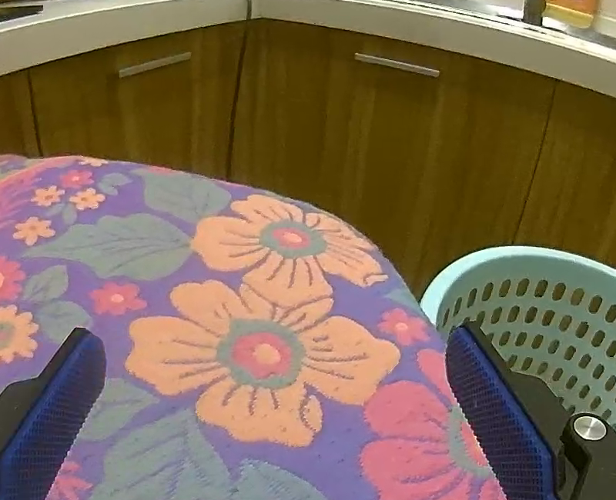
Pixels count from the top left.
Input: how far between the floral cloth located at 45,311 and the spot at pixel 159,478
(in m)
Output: 0.120 meters
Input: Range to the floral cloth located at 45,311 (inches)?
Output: 9.0 inches
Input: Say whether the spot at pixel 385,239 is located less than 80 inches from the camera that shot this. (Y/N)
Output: Y
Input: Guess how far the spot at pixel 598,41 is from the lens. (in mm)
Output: 818 millimeters
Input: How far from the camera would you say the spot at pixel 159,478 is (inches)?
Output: 6.4 inches
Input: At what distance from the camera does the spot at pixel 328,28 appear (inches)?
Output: 28.3 inches
